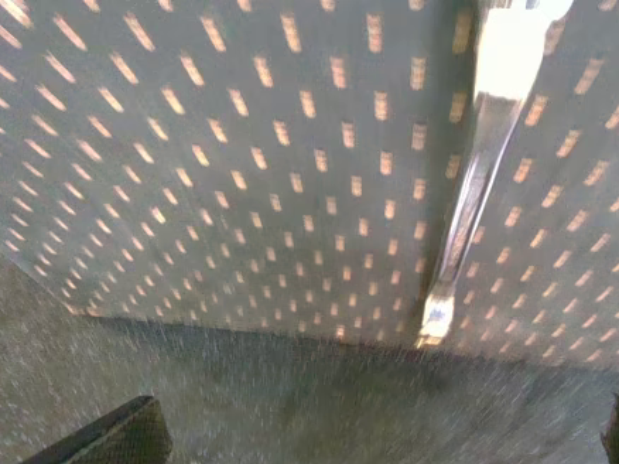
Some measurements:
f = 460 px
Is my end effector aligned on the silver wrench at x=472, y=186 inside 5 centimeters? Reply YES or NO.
YES.

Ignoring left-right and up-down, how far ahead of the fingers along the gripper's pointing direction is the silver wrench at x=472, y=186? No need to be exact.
11 centimeters or so.

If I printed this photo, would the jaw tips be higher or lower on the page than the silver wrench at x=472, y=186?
In the photo, the jaw tips appear lower than the silver wrench at x=472, y=186.

